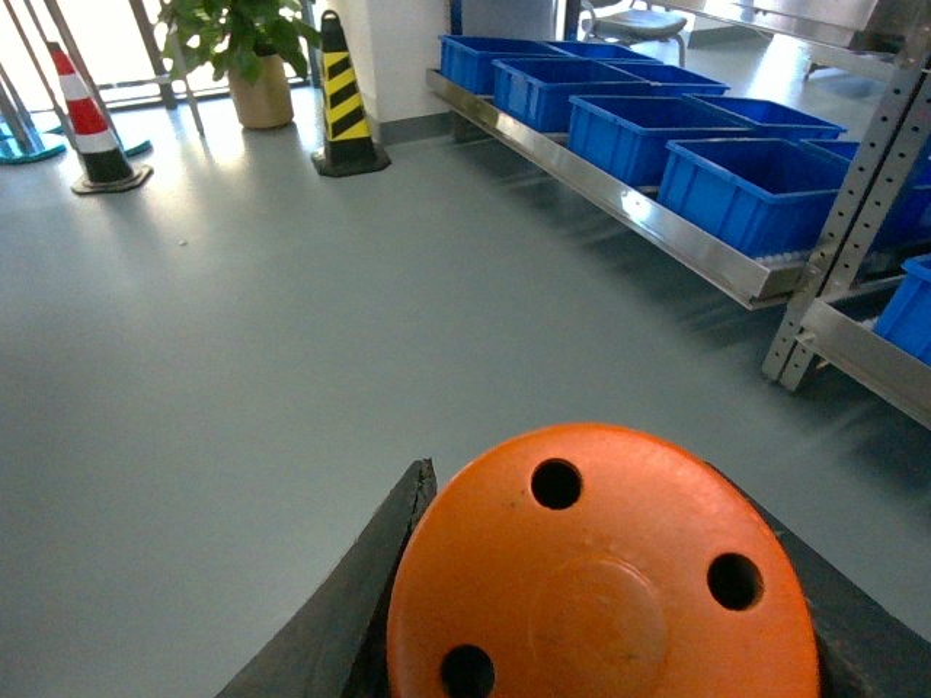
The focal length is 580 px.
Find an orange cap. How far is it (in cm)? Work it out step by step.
Position in the image: (586, 563)
Endpoints: (402, 561), (789, 561)
Size in pixels = 789 − 402 = 387 px
Actual size ≈ 4.4 cm
Depth = focal length × actual size ÷ size in pixels = 580 × 4.4 ÷ 387 = 6.6 cm
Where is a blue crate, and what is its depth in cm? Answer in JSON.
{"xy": [761, 192], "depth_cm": 131.3}
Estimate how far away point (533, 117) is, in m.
2.032
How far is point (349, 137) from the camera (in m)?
2.606
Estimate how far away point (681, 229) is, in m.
1.503
